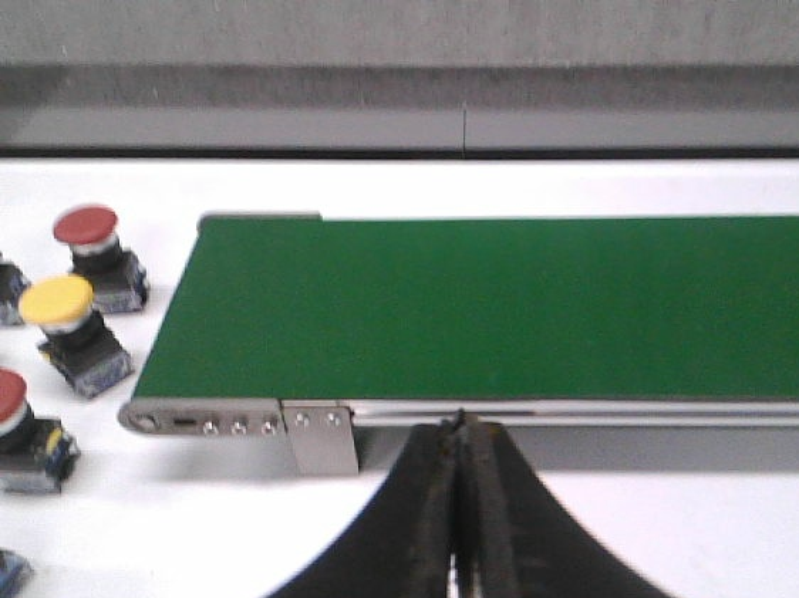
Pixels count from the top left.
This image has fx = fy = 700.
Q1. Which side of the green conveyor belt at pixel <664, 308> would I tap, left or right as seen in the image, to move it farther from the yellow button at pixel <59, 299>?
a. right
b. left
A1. b

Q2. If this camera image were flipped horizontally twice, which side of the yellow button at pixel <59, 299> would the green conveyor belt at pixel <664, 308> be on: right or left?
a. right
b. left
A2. a

